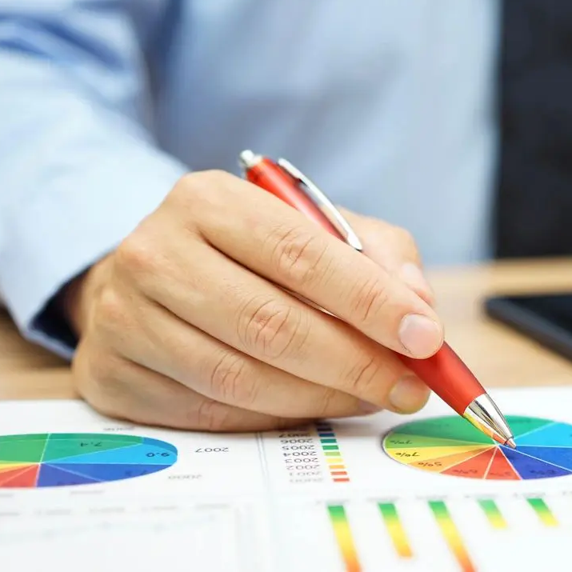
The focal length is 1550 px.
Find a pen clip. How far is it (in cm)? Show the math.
Pixel: (323, 204)
Edge pixels: (283, 159), (361, 250)
Size in the image = sqrt((361 - 283)**2 + (250 - 159)**2) = 120 px
Physical size ~ 4.0 cm
Depth = focal length * physical size / size in the image = 1550 * 4.0 / 120 = 51.7 cm
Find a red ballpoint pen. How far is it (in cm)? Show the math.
Pixel: (424, 369)
Edge pixels: (248, 150), (509, 445)
Size in the image = sqrt((509 - 248)**2 + (445 - 150)**2) = 394 px
Physical size ~ 12.3 cm
Depth = focal length * physical size / size in the image = 1550 * 12.3 / 394 = 48.4 cm
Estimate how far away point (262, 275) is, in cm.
49.4
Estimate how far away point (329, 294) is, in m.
0.48
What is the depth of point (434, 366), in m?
0.48
